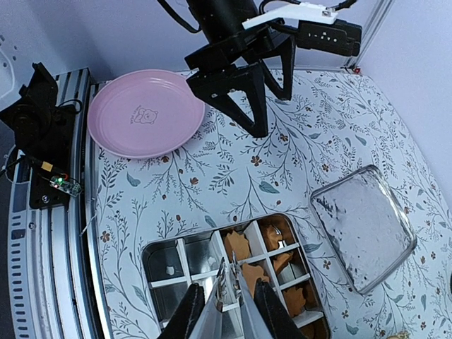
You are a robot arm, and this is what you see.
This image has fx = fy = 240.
Sideways, where's the round pink plate at pixel (146, 113) compared to the fingertips?
(a) 13.8 cm right
(b) 13.8 cm left
b
fingertips to the round pink plate at pixel (146, 113), forward component along the gripper's pointing direction only?
(a) 51.7 cm
(b) 13.7 cm
(c) 21.3 cm
(d) 33.2 cm
d
